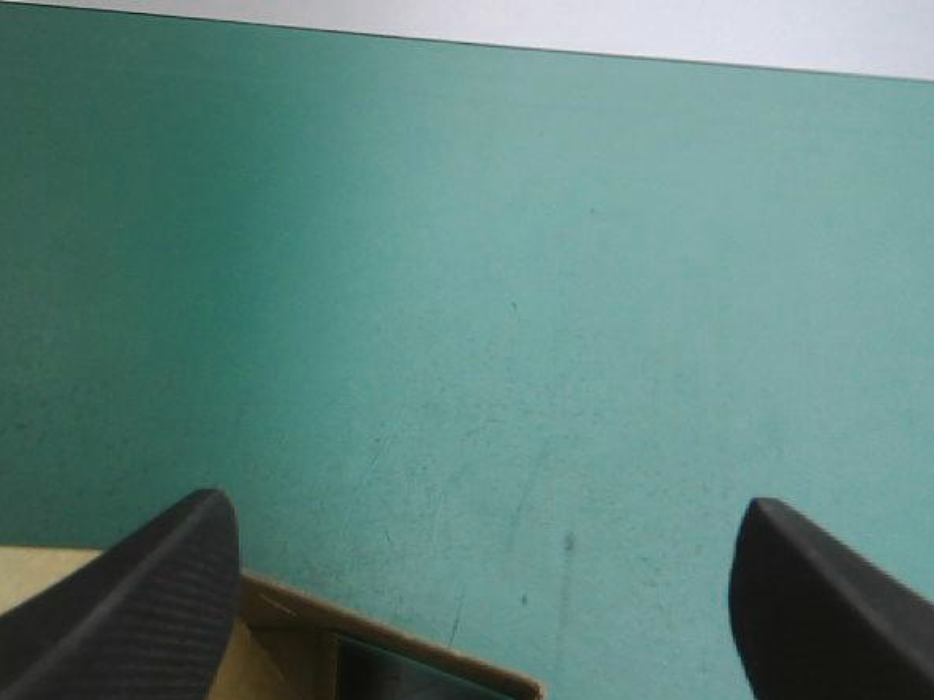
Tell me the sideways offset of the teal-green cover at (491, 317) relative to the end effector. Report lengths in cm. Reply in plain English.

Best guess: 0.6cm to the right.

Is the gripper going to be short of the teal-green cover even after moving 69cm in the direction it points? True or false?

False

